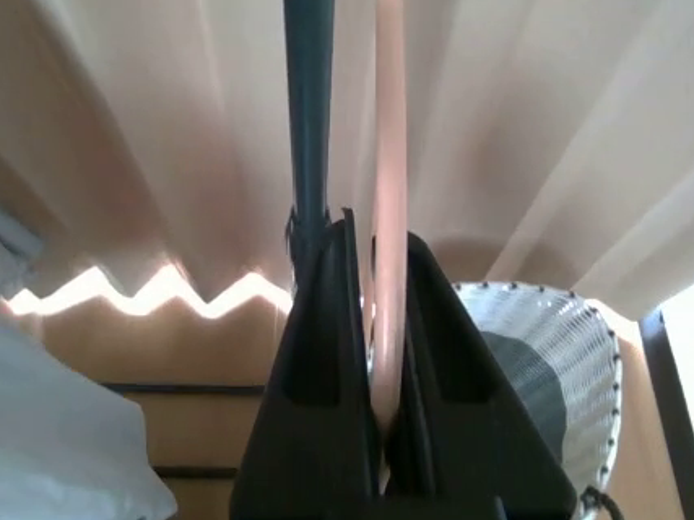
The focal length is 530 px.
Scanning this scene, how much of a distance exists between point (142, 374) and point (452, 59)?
79.9 cm

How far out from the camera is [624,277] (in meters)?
1.039

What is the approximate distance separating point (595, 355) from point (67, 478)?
630 mm

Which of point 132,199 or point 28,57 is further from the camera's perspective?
point 132,199

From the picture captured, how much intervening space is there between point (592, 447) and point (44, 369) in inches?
24.20

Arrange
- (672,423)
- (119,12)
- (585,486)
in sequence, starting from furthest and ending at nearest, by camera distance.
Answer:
(672,423), (585,486), (119,12)

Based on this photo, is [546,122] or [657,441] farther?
[657,441]

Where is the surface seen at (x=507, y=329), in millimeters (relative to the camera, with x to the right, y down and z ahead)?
(235, 101, 779)

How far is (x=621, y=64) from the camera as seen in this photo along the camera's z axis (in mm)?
553

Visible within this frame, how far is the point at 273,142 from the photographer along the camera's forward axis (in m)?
0.639

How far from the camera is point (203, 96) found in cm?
54.7

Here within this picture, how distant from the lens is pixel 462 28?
0.484m

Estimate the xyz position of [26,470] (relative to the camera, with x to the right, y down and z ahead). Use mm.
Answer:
(-255, 168, 409)

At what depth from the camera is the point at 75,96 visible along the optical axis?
534 mm

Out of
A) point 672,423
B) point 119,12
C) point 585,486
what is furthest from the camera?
point 672,423

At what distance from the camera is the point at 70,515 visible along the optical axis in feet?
1.569

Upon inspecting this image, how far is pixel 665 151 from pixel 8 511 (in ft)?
2.671

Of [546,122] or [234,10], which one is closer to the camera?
[234,10]

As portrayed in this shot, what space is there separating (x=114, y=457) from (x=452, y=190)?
54.7 centimetres

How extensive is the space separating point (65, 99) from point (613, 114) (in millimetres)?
608

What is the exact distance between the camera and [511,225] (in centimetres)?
84.9

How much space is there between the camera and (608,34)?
51.2 cm

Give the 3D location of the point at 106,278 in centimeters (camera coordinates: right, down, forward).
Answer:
(-45.0, 3.6, 97.7)
